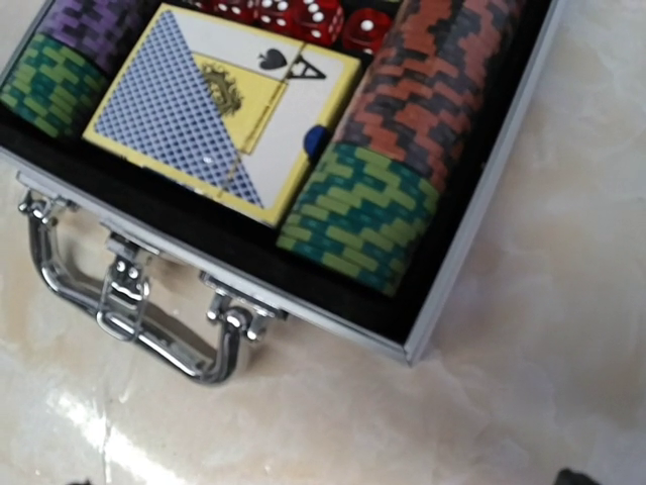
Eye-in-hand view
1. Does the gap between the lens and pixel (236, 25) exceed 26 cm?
no
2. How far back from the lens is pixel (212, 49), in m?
0.184 m
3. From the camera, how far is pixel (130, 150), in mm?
181 mm
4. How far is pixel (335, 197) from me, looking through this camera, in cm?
14.1 cm
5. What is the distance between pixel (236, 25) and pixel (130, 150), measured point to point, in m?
0.061 m
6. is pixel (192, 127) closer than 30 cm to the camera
yes
